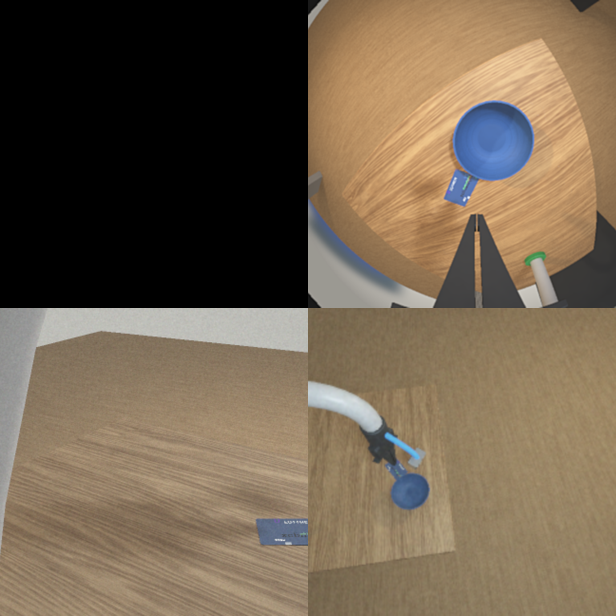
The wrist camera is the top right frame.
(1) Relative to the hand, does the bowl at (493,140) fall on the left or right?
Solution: right
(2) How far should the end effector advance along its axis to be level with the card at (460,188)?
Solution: approx. 0.152 m
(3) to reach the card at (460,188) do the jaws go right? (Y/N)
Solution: N
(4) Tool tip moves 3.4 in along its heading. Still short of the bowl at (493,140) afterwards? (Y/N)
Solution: Y
